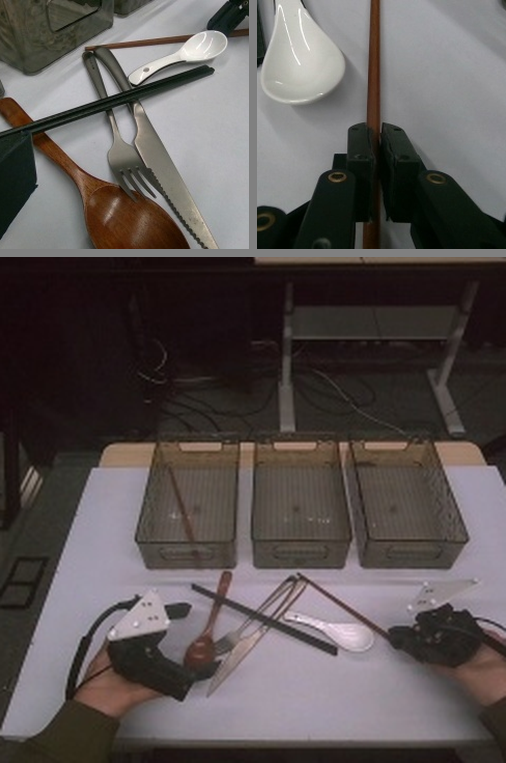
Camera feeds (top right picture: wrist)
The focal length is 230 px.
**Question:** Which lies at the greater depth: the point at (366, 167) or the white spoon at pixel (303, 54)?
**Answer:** The white spoon at pixel (303, 54).

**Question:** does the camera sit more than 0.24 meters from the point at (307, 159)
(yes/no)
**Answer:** No.

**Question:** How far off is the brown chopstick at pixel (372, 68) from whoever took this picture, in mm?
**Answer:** 128 millimeters.

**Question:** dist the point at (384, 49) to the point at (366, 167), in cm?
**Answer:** 8.6 centimeters.

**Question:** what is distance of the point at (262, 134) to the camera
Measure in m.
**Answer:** 0.109 meters.

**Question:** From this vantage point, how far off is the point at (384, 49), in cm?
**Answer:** 13.4 centimeters.

